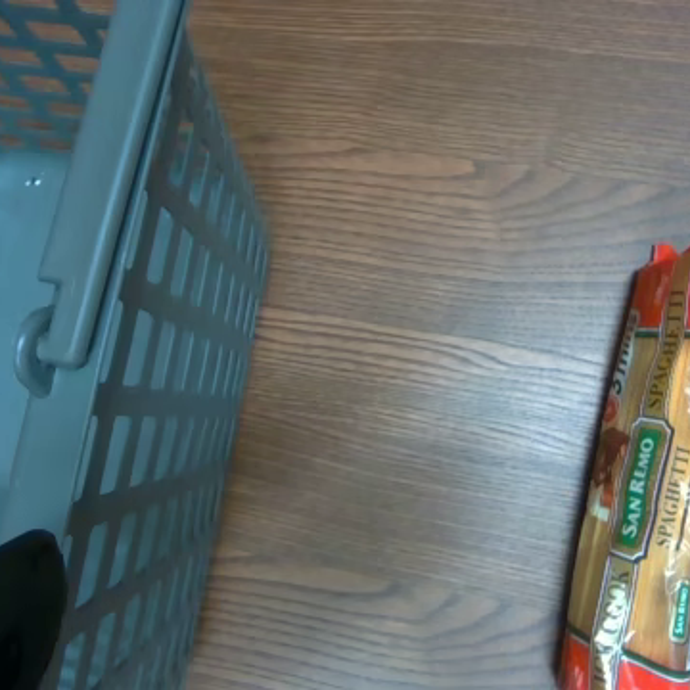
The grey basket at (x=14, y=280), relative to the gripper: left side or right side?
left
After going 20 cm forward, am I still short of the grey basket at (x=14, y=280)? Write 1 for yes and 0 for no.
1
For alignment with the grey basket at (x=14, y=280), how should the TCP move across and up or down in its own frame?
left 26.1 cm, down 7.9 cm
